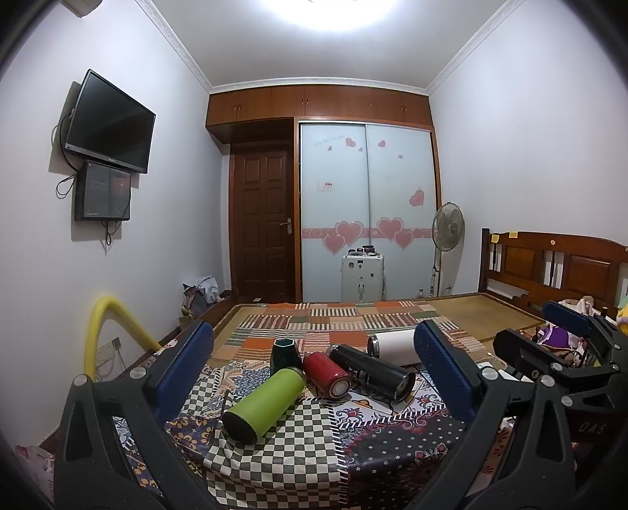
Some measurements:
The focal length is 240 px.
Query: Distance from camera to point (172, 306): does it exceed 3 m? Answer in JSON.
Result: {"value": false}
Query: Point (136, 188) is how far from the camera (meters)? Roughly is fine. Answer in JSON.
Result: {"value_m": 1.2}
Query: which is nearer, point (118, 282) or point (232, 99)
Answer in JSON.
Result: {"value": "point (118, 282)"}
Query: what depth is point (418, 266) at
(in meters) Roughly is fine. Answer in JSON.
Result: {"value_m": 2.4}
Query: Checking: how far is point (327, 105) from my camera right now (meters)? Roughly is fine. Answer in JSON.
Result: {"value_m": 2.2}
